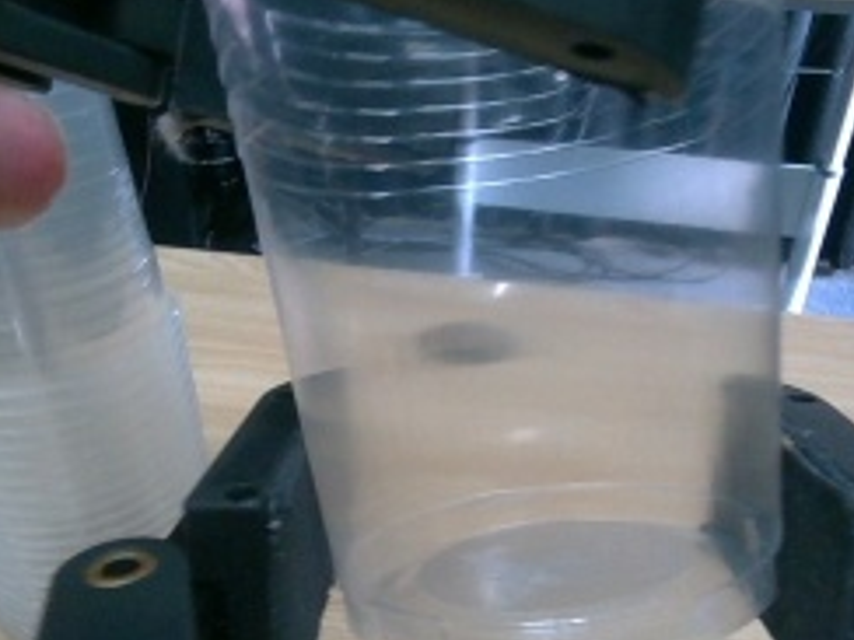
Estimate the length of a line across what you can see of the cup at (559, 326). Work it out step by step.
True size ≈ 5.1 cm
Endpoints: (285, 326), (775, 326)
Size in pixels = 775 − 285 = 490 px
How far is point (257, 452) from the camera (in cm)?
8.1
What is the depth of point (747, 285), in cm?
7.6
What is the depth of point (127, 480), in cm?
19.9
